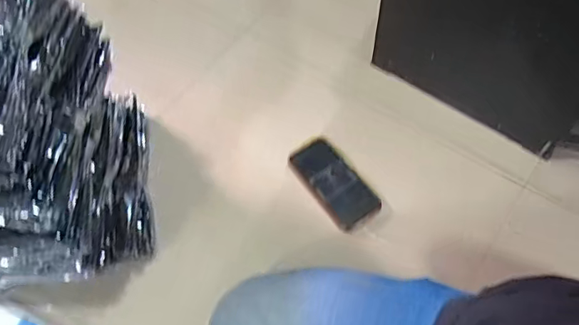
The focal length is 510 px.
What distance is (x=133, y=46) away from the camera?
1054 millimetres

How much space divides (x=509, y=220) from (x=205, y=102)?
0.603 m

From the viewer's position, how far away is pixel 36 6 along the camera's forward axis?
23.49 inches

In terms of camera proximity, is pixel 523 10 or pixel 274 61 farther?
pixel 274 61

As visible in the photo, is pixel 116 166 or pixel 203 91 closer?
pixel 116 166

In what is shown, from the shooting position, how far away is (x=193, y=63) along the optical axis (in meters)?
1.042

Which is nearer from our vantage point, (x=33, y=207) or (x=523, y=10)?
(x=33, y=207)

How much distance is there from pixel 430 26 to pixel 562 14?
0.197 m

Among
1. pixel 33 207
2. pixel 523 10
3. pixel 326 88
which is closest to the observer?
pixel 33 207

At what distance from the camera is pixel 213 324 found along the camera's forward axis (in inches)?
25.84

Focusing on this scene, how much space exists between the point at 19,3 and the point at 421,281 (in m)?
0.527

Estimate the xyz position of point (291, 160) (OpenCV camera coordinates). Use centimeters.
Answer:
(0.3, -0.4, 86.9)

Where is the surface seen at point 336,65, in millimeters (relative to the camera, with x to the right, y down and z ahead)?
(91, -189, 990)

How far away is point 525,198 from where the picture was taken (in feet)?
2.716

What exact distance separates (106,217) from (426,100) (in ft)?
1.910

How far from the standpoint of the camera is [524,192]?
0.834 metres

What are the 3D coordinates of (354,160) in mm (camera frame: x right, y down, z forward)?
(111, -4, 879)

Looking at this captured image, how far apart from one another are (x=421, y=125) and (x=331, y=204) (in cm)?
23.6

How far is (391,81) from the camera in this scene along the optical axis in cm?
96.1

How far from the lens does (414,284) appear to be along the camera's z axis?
521 mm

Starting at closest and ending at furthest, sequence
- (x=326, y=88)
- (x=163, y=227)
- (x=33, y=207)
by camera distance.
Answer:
(x=33, y=207)
(x=163, y=227)
(x=326, y=88)

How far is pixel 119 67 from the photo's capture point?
1050 millimetres

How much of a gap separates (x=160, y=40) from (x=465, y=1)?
1.955 feet
